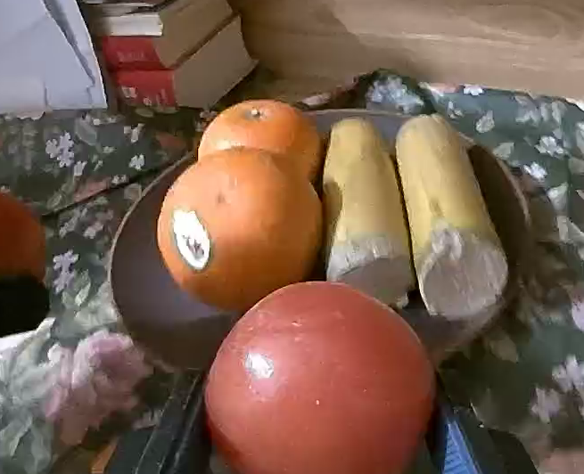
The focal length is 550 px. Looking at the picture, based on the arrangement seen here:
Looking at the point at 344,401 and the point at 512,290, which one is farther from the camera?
the point at 512,290

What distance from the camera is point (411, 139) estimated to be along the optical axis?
0.803 feet

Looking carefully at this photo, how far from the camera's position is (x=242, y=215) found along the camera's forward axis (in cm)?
20.1

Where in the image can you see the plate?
(143, 286)

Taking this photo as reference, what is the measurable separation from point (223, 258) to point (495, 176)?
0.443 feet

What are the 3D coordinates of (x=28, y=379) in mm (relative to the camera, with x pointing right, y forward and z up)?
(-121, 225, -63)

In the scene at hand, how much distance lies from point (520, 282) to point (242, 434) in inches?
6.28

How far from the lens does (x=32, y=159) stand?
14.51 inches

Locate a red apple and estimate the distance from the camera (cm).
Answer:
(322, 393), 9.5 cm

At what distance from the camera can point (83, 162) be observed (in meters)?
0.354

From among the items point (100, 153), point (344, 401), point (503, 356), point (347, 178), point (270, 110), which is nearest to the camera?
point (344, 401)

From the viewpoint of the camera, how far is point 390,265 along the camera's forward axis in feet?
0.655

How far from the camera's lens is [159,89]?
0.380 meters

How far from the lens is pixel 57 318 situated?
257mm

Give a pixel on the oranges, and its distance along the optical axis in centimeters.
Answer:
(242, 226), 20.0 centimeters

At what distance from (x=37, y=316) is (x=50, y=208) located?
0.654 ft

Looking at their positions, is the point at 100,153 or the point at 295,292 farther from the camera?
the point at 100,153

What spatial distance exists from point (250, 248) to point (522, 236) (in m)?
0.111

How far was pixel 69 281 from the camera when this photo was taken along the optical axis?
28.0 cm

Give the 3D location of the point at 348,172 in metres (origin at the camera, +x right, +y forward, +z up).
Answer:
(0.024, 0.235, 0.028)
